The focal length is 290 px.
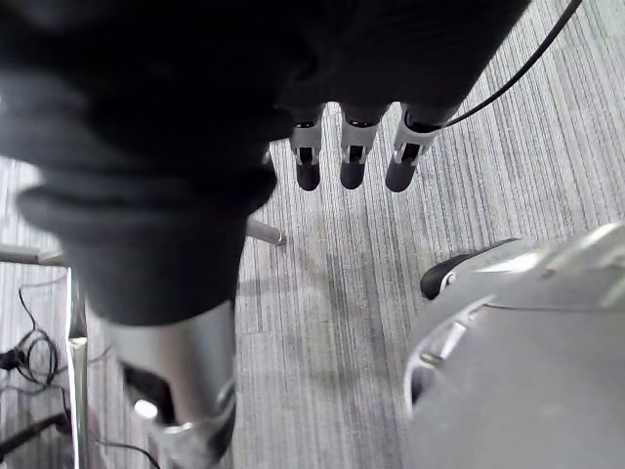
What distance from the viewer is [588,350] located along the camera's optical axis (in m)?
0.154

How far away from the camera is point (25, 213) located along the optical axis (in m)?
0.070

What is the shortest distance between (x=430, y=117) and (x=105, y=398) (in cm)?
93.3

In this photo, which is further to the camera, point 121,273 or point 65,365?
point 65,365

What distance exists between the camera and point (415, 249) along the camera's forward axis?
1.883 feet

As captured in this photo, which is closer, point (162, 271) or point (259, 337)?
point (162, 271)

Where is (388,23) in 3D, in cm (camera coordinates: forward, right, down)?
(5.7, 1.6, -4.3)

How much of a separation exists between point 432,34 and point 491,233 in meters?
0.592

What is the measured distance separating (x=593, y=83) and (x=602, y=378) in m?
0.655

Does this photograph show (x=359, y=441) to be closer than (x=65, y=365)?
Yes

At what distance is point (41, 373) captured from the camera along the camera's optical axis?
80.5 cm

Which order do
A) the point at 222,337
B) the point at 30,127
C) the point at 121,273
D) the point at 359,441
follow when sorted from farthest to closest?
the point at 359,441 → the point at 222,337 → the point at 121,273 → the point at 30,127

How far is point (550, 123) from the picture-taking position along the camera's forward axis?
1.796 feet

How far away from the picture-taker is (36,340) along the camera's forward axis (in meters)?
0.831

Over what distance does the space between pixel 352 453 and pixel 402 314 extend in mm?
276

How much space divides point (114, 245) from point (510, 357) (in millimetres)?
217

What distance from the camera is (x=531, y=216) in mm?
537

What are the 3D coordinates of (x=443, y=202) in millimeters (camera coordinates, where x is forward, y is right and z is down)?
(580, 273, -85)

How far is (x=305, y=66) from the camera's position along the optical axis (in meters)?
0.059

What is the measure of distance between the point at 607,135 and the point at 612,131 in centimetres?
1.0

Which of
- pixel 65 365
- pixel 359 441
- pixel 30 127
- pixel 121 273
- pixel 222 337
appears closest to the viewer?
pixel 30 127

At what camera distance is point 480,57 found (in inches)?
2.72

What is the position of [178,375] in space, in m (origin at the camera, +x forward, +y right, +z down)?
(0.104, -0.045, 0.046)
